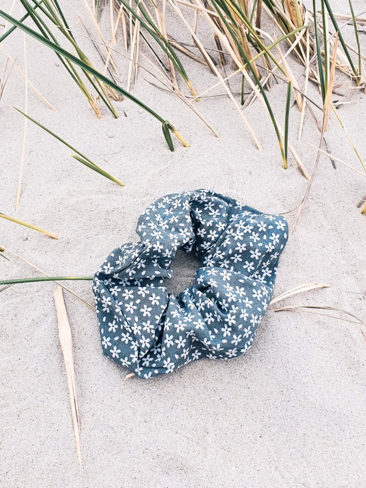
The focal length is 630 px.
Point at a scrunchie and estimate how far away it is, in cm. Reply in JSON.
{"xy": [199, 305], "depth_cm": 33.9}
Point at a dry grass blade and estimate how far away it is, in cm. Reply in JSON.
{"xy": [68, 362], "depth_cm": 33.4}
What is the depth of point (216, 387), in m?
0.336
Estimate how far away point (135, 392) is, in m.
0.333
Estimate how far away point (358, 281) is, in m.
0.357
